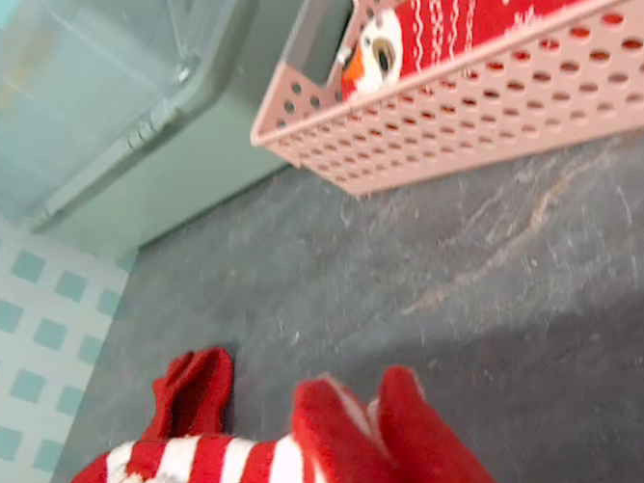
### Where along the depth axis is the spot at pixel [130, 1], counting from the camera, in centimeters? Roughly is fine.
The camera is 50 centimeters from the spot at pixel [130, 1].

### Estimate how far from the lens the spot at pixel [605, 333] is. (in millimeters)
The depth is 261 millimeters.

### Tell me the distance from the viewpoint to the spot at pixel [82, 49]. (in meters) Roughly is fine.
0.52 meters, roughly.

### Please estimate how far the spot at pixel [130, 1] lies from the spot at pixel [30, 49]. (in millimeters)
Best guess: 94 millimeters.

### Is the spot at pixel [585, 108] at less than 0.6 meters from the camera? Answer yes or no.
yes

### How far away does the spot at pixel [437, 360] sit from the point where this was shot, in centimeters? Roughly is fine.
It's about 34 centimeters away.

